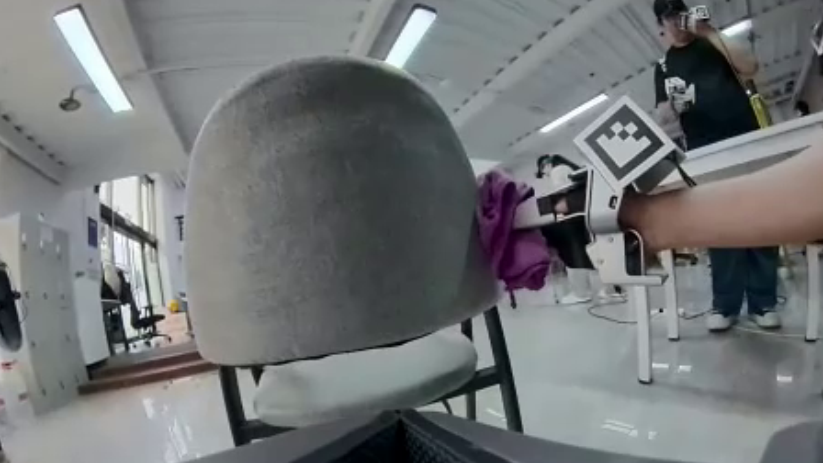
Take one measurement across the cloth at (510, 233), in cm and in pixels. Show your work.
True size ≈ 14.3 cm
Opposite edges: (495, 172), (525, 288)
Apparent size = √((525 − 495)² + (288 − 172)²) = 120 px
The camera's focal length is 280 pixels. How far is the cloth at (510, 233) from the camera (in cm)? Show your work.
Distance = focal length × true size ÷ apparent size = 280 × 14.3 ÷ 120 = 33.4 cm
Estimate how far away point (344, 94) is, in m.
0.22
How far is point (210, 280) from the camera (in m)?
0.26
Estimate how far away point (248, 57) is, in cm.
215.3
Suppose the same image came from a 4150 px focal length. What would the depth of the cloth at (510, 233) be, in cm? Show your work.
Distance = focal length × true size ÷ apparent size = 4150 × 14.3 ÷ 120 = 494.5 cm
